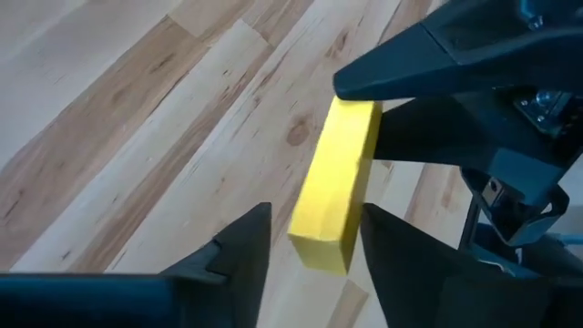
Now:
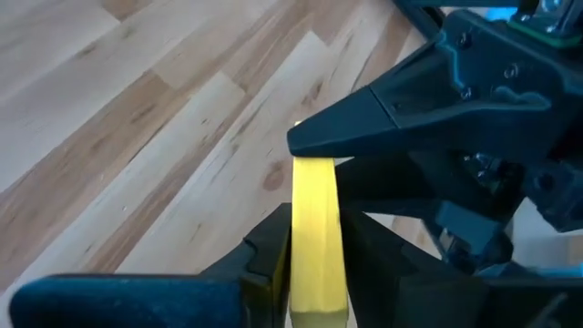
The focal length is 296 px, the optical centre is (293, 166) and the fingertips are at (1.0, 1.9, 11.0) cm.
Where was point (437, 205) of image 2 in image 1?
[491, 153]
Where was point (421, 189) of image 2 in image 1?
[473, 137]
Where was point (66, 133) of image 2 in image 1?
[87, 82]
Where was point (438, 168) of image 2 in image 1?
[491, 114]
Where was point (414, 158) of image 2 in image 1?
[462, 103]
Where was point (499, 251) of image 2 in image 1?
[551, 203]
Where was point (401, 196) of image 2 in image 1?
[450, 145]
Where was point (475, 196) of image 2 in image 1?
[533, 142]
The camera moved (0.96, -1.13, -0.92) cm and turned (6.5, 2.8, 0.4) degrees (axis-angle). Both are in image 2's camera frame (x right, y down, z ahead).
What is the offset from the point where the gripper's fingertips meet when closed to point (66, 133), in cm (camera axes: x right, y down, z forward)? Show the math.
Same point in image 1: (87, 82)
Lens distortion: small
Without the rotation = (87, 82) rotated by (-6.5, -2.8, -0.4) degrees = (70, 116)
Parallax in y = 116 - 133 = -17 px
Pixels from centre = 116 - 166 = -50 px
Depth = (focal length * move down - pixels from centre * move ahead) / parallax = (296 * (-1.13) - (-50) * (-0.92)) / (-17) = (-334.48 - 46) / (-17) = -380.48 / (-17) = 22.4 cm
Right of the camera ≈ -17.4 cm
Down from the camera ≈ -2.6 cm
From the fingertips = (right, down, depth) - fingertips = (-17.4, -2.6, 22.4) - (1.0, 1.9, 11.0) = (-18.4, -4.5, 11.4) cm
Would closing now pinch that exact spot? no
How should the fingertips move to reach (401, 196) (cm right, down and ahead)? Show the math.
Same point in image 1: (450, 145)
Lens distortion: small
Without the rotation = (450, 145) rotated by (-6.5, -2.8, -0.4) degrees = (432, 178)
Parallax in x = 432 - 401 = 31 px
Pixels from centre = 432 - 293 = 139 px
Depth = (focal length * move right - pixels from centre * move ahead) / parallax = (296 * 0.96 - 139 * (-0.92)) / 31 = (284.16 - (-127.88)) / 31 = 412.04 / 31 = 13.3 cm
Right of the camera = (x - centre x) * depth / focal length = (401 - 293) * 13.3 / 296 = 4.9 cm
Down from the camera = (y - centre y) * depth / focal length = (196 - 166) * 13.3 / 296 = 1.3 cm
From the fingertips = (right, down, depth) - fingertips = (4.9, 1.3, 13.3) - (1.0, 1.9, 11.0) = (3.9, -0.6, 2.3) cm
Would closing now pinch that exact spot? no
